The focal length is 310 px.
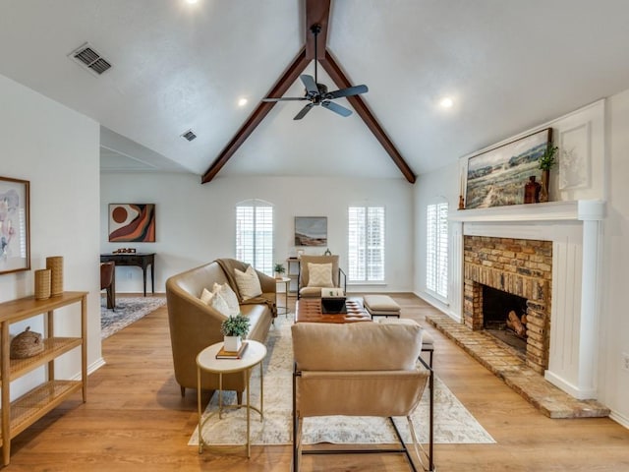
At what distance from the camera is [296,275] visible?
7.30m

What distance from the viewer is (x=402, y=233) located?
24.7ft

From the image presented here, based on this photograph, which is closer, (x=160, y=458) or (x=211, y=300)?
(x=160, y=458)

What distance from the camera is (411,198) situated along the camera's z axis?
7516 millimetres

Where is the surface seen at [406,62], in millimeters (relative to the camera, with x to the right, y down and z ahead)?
(1156, -2183, 3918)

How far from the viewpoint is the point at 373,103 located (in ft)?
17.2

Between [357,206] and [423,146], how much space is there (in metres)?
2.27

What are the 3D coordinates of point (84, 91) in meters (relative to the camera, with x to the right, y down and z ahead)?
(-2.23, -1.39, 3.02)

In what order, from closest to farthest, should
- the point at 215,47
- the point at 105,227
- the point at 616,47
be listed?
the point at 616,47, the point at 215,47, the point at 105,227

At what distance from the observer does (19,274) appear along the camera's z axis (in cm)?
268

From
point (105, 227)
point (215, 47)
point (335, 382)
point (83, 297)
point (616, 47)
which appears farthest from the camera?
point (105, 227)

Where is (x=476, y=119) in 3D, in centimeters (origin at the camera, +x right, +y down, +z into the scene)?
(215, -155, 413)

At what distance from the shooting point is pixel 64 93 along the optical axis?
293 centimetres

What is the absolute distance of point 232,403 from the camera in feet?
9.59

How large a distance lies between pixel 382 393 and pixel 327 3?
12.6 feet

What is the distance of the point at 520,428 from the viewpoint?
2.55 meters

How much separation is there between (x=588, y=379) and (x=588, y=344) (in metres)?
0.32

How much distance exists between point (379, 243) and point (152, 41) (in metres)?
5.90

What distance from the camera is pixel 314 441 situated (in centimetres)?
241

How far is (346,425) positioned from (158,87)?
3.96 metres

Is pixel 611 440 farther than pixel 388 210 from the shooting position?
No

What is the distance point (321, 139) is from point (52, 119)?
4398mm

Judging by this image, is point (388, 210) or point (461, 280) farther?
point (388, 210)
